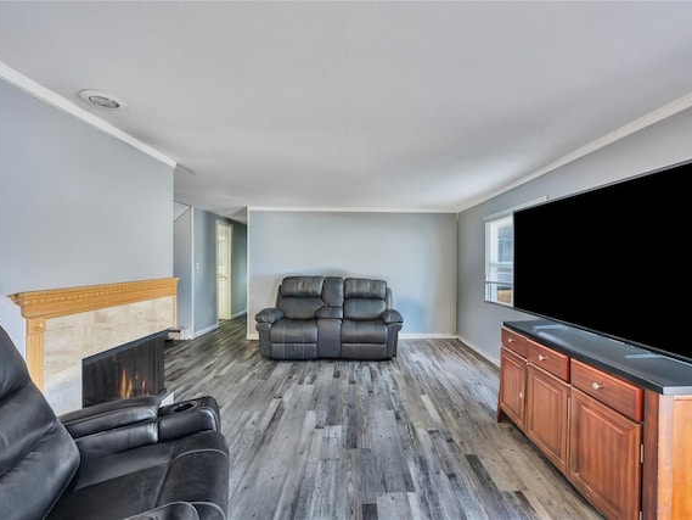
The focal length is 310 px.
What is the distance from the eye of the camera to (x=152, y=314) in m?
2.67

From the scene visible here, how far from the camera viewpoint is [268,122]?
2.03 m

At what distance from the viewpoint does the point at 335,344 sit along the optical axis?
419cm

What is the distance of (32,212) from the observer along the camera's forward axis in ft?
5.58

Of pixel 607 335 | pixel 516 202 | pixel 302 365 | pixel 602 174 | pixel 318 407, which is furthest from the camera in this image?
pixel 302 365

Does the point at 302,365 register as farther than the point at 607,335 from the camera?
Yes

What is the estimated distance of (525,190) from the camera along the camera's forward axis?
3.17 m

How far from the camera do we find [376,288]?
15.7 feet

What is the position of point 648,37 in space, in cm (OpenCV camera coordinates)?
(120, -88, 116)

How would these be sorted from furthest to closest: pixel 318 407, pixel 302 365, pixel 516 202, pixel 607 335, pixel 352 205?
1. pixel 352 205
2. pixel 302 365
3. pixel 516 202
4. pixel 318 407
5. pixel 607 335

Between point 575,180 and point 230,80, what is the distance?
263 centimetres

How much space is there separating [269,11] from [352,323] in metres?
3.65

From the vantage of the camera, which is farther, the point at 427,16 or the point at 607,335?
the point at 607,335

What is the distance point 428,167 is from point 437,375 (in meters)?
2.32

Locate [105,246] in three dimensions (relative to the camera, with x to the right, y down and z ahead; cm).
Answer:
(-164, -9, 219)

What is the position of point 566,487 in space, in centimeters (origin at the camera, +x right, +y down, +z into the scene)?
(129, 133, 173)

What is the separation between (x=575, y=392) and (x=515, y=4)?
73.0 inches

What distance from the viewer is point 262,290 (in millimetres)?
5244

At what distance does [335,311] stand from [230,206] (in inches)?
98.1

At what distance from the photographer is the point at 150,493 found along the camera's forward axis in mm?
1163

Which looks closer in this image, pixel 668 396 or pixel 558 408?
pixel 668 396

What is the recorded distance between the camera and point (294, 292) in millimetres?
4817

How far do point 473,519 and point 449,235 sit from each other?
4.21 meters
